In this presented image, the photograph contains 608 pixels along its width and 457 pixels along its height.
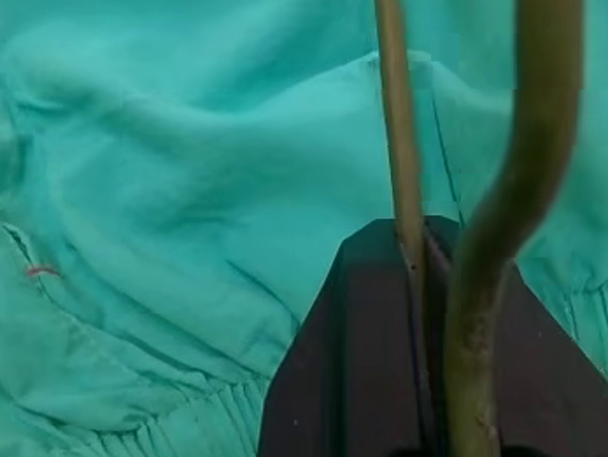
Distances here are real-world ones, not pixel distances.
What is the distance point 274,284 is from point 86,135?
0.049 metres

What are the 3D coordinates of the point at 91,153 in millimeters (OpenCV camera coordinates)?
(-42, -15, 140)

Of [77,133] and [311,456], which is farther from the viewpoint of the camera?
[77,133]

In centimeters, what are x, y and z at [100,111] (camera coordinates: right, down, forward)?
(-4.0, -2.3, 13.7)

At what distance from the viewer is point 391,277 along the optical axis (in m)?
0.075

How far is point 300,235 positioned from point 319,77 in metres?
0.032

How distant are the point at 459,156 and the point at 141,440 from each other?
76 millimetres

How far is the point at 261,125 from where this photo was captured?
13.1 cm

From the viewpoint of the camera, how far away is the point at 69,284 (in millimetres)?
133

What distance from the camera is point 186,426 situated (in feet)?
0.407

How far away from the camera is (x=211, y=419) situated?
0.124 metres

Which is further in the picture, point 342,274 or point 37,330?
point 37,330

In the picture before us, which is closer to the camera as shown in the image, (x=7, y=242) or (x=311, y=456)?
(x=311, y=456)

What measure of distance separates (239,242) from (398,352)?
7.0 cm

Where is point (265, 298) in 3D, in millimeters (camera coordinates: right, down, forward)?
(-7, 13, 130)

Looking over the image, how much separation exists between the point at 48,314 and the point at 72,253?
0.013m

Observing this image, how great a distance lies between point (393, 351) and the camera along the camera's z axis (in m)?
0.067

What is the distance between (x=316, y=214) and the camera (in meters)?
0.131

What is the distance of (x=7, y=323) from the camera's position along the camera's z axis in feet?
0.415

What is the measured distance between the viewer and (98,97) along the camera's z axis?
141 millimetres

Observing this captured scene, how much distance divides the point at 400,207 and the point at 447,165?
40mm
